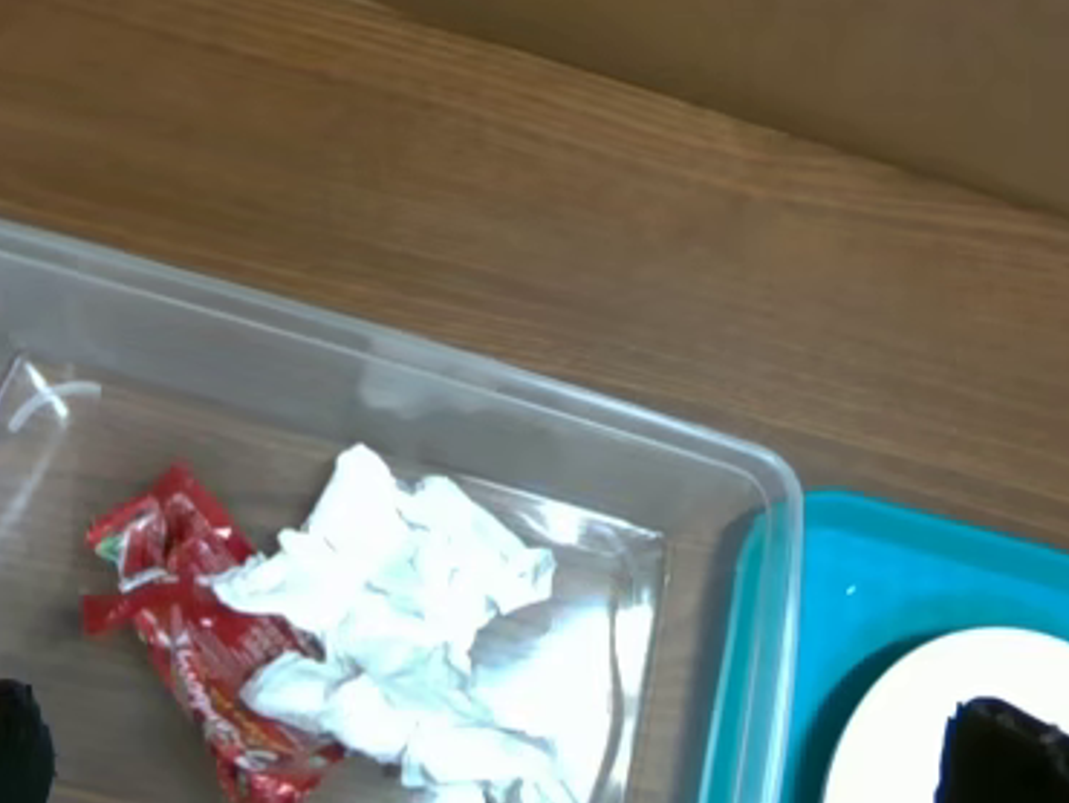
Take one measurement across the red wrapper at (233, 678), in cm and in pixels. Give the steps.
Physical size ≈ 12.4 cm
Edges: (114, 514), (313, 787)
Apparent size = √((313 - 114)² + (787 - 514)²) = 338 px
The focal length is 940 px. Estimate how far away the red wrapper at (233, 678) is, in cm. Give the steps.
Depth = focal length · physical size / apparent size = 940 · 12.4 / 338 = 34.5 cm
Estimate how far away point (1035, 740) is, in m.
0.081
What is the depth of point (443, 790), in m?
0.366
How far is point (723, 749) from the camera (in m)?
0.371
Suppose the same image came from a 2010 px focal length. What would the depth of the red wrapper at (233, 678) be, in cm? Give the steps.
Depth = focal length · physical size / apparent size = 2010 · 12.4 / 338 = 73.7 cm
